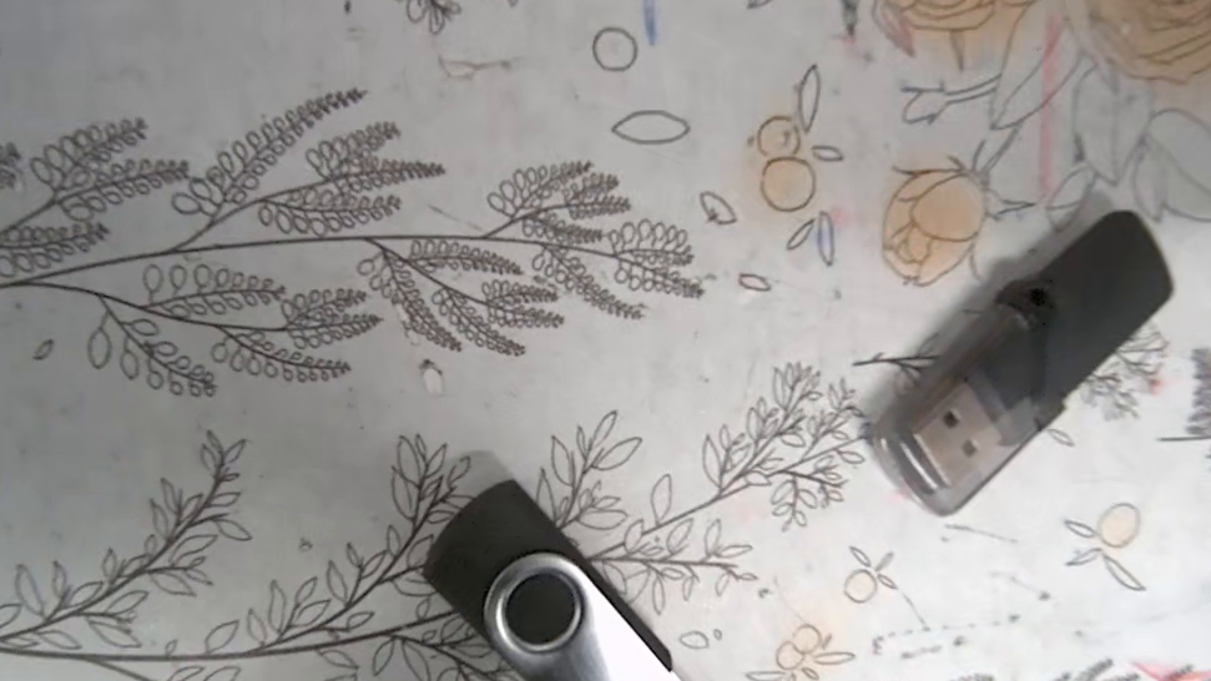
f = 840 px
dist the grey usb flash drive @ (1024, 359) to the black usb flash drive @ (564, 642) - 84 mm
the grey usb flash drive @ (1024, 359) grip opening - 18 mm
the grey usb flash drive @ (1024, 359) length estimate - 56 mm
